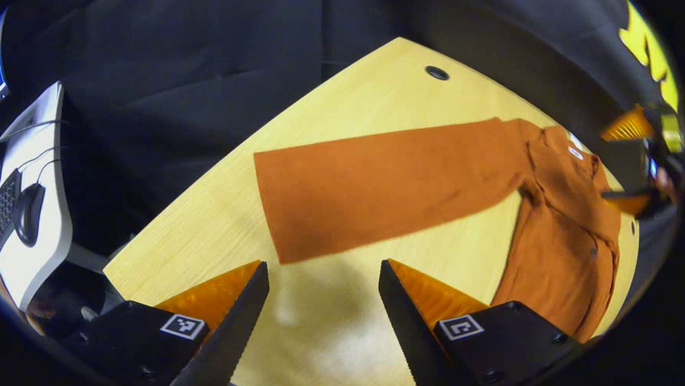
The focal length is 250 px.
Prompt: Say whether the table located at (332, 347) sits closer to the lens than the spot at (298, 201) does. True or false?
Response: True

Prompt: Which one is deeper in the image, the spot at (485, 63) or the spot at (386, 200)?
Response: The spot at (485, 63)

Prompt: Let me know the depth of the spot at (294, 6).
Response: 40.1cm

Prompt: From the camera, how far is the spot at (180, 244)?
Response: 18.5cm

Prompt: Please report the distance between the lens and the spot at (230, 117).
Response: 65.2cm

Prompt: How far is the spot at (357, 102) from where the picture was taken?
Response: 32.0cm

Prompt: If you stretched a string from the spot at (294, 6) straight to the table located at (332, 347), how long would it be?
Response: 67.4cm

